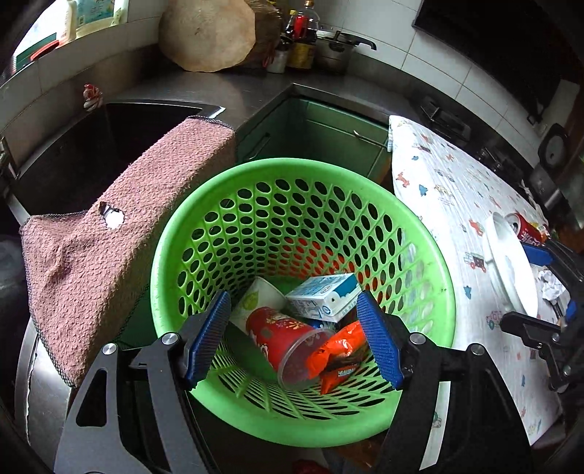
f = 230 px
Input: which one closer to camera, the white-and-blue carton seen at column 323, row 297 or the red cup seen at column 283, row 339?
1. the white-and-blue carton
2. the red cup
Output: 2. the red cup
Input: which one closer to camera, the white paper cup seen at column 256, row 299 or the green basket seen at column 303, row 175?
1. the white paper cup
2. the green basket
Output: 2. the green basket
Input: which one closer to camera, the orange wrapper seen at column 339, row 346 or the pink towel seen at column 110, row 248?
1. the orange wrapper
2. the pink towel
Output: 2. the pink towel
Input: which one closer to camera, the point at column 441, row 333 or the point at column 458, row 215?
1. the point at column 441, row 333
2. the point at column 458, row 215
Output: 1. the point at column 441, row 333
